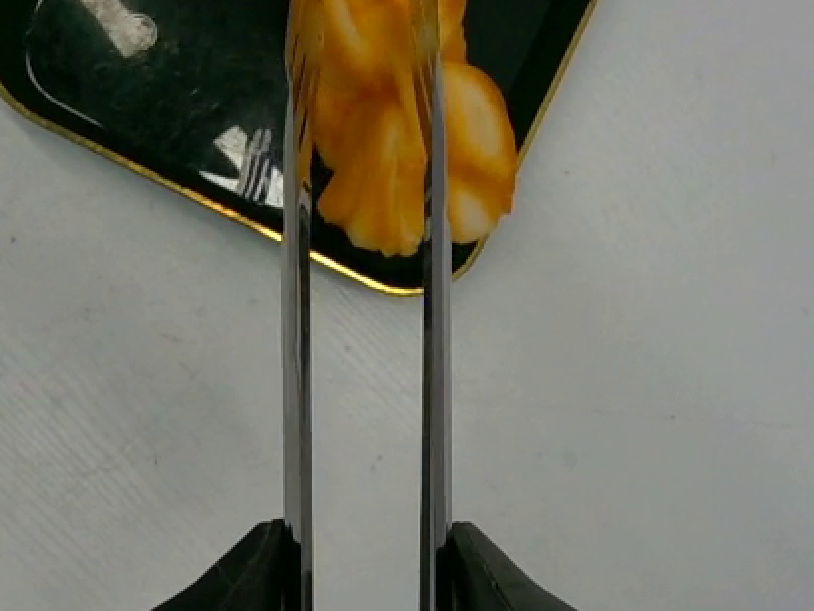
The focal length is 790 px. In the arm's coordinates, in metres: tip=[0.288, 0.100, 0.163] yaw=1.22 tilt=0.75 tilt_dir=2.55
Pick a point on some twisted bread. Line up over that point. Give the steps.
Twisted bread: at (377, 82)
Spot straight below the gripper: (282, 398)
Offset right in the image ≈ 0.030 m
Offset up in the image ≈ 0.108 m
Image right, in the arm's axes = (cos(yaw), sin(yaw)) = (cos(1.22), sin(1.22)) = (0.344, 0.939)
Image up, in the arm's axes = (-sin(yaw), cos(yaw)) = (-0.939, 0.344)
Move = offset right · image right + offset up · image up = 0.030 · (0.344, 0.939) + 0.108 · (-0.939, 0.344) = (-0.091, 0.065) m
Target = tip + move = (0.288, 0.100) + (-0.091, 0.065) = (0.197, 0.165) m
Length of the move = √((-0.091)² + 0.065²) = 0.112 m
Lined up before moving (within 0.02 m)? 0.112 ≥ 0.02, so no
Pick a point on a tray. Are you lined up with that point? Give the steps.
Tray: at (118, 62)
Spot straight below the gripper: (282, 398)
Offset right in the image ≈ -0.055 m
Offset up in the image ≈ 0.117 m
Image right, in the arm's axes = (cos(yaw), sin(yaw)) = (cos(1.22), sin(1.22)) = (0.344, 0.939)
Image up, in the arm's axes = (-sin(yaw), cos(yaw)) = (-0.939, 0.344)
Move = offset right · image right + offset up · image up = -0.055 · (0.344, 0.939) + 0.117 · (-0.939, 0.344) = (-0.129, -0.011) m
Target = tip + move = (0.288, 0.100) + (-0.129, -0.011) = (0.159, 0.089) m
Length of the move = √((-0.129)² + (-0.011)²) = 0.129 m
Lined up (within 0.02 m)? 0.129 ≥ 0.02, so no
